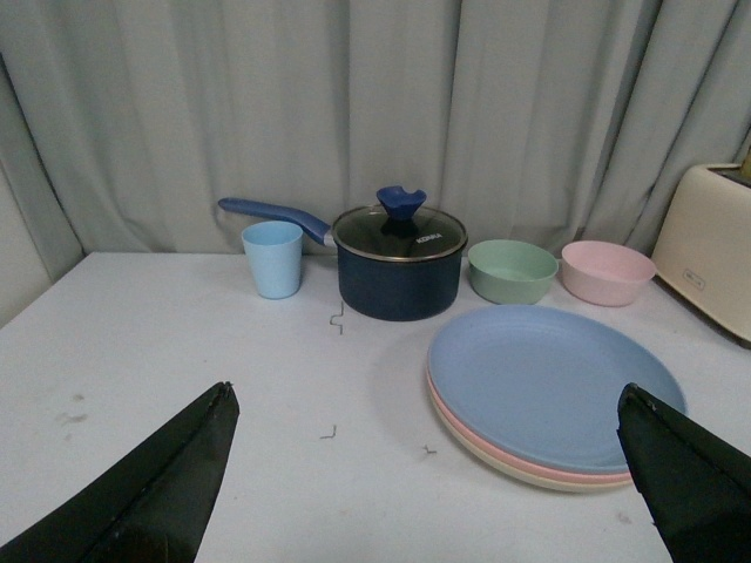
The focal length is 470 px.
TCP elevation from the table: 26 cm.
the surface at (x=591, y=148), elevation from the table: 18 cm.
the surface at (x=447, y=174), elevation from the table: 14 cm.
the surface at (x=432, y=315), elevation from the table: 0 cm.
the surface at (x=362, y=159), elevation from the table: 16 cm.
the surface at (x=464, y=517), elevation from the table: 0 cm.
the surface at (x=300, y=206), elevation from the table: 9 cm.
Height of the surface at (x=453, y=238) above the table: 9 cm.
